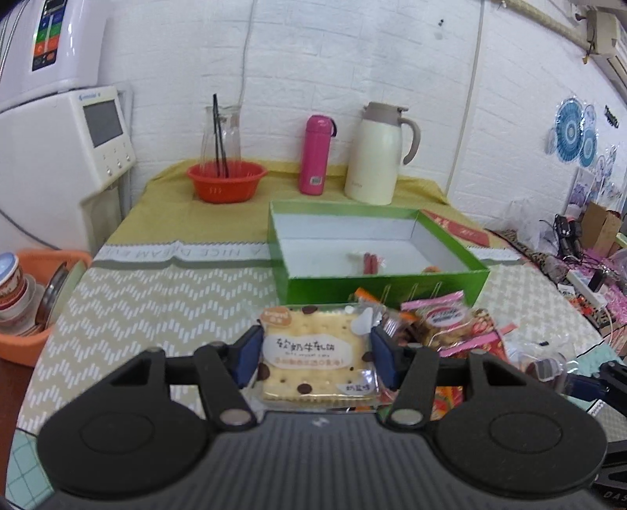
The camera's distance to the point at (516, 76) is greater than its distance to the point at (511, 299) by 27.9 centimeters.
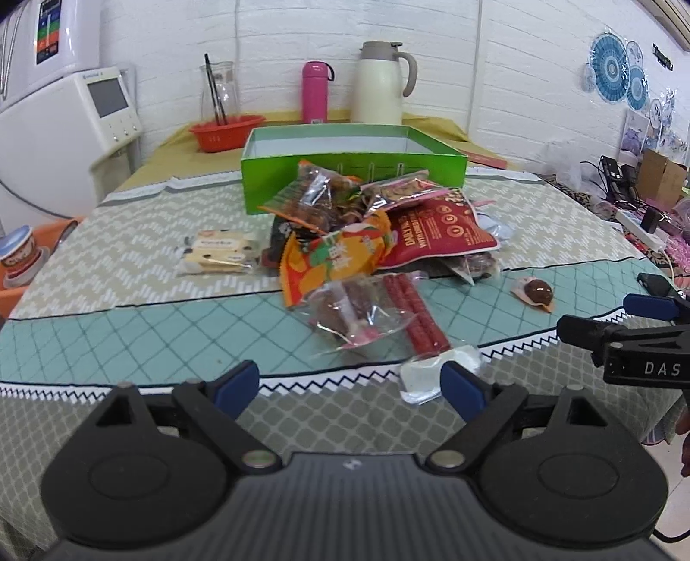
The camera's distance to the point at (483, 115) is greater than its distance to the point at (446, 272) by 55.6 centimeters.
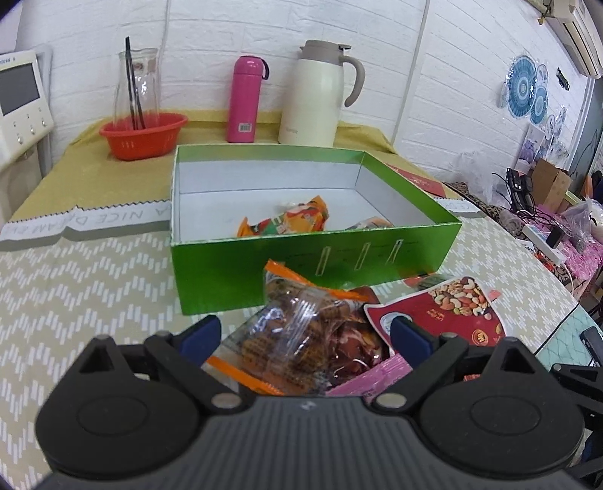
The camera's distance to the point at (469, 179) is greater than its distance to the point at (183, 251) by 73.3 centimeters.
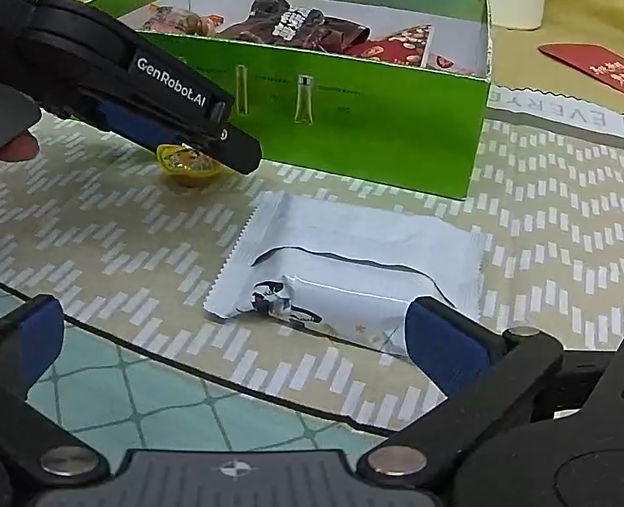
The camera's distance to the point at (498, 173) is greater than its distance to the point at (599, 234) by 4.4 centimeters.
